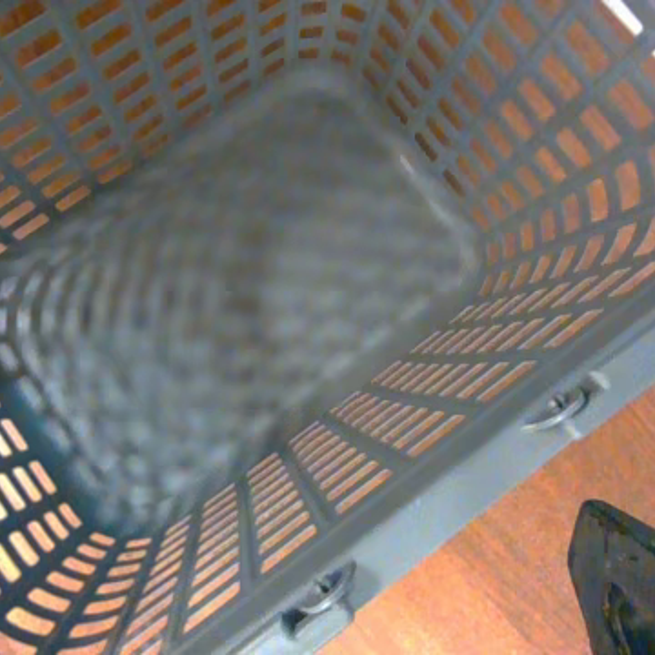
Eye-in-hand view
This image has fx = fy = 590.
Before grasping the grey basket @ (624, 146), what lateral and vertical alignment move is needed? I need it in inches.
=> right by 6.7 in and up by 1.0 in
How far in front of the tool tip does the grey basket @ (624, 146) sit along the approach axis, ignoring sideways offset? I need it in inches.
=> 9.3 in
